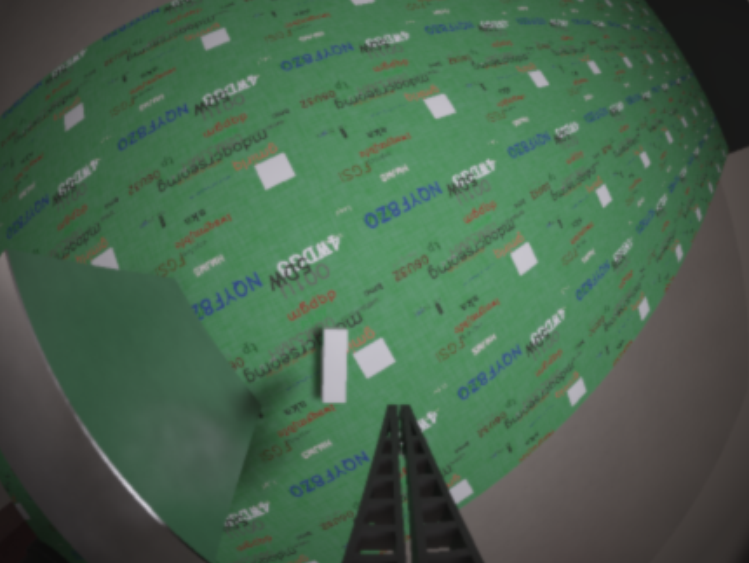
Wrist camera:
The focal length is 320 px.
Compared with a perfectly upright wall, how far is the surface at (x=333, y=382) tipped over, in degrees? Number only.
89

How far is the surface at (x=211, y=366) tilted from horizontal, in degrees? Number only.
90

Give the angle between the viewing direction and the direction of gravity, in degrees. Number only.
13

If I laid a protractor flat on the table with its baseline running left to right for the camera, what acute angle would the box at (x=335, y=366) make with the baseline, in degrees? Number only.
88

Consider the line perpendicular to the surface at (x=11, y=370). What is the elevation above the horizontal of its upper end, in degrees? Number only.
90

